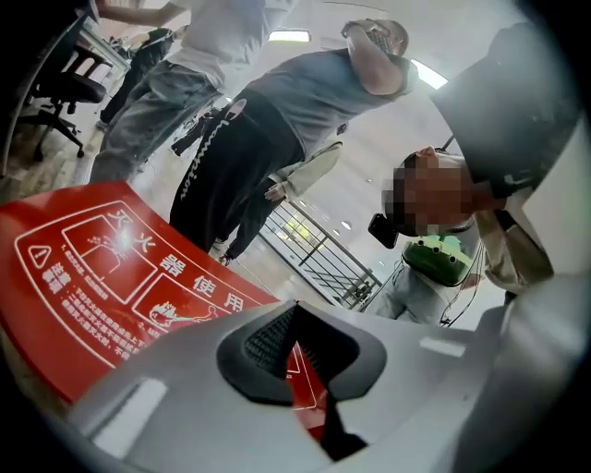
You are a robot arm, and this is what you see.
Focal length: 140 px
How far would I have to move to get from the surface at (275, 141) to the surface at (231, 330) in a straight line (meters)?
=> 0.362 meters.
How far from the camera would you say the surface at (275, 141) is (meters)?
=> 0.299 meters.
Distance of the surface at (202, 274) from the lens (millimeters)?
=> 140 millimeters.
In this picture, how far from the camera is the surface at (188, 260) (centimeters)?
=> 13.8 centimeters.
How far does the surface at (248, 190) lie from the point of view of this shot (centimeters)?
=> 36.6 centimeters.
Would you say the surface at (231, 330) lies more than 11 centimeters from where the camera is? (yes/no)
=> No.
